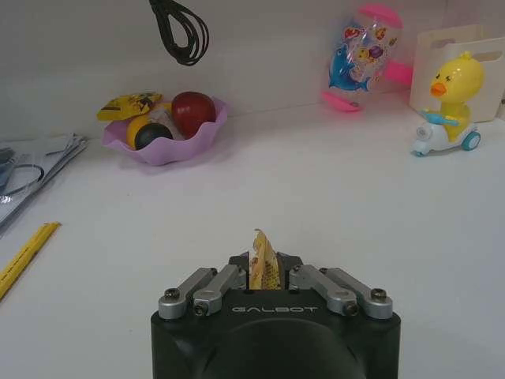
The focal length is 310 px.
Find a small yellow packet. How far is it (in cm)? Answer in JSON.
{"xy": [125, 106], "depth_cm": 53.0}
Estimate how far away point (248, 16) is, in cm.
54.7
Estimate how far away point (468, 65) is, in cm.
35.9
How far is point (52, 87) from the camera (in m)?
0.590
